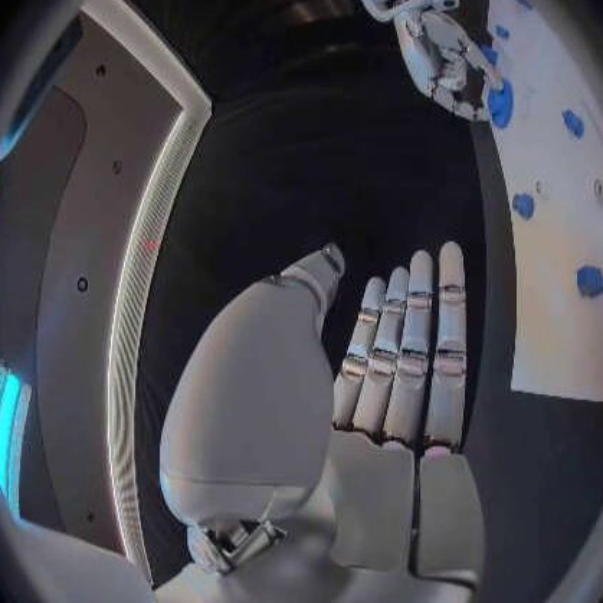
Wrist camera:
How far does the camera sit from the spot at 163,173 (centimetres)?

95.9 centimetres

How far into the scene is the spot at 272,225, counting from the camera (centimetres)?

63.9 centimetres

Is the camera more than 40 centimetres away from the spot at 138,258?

yep

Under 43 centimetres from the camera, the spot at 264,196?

nope

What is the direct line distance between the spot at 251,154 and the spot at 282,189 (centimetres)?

30.8 centimetres

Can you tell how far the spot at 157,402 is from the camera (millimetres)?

787 millimetres

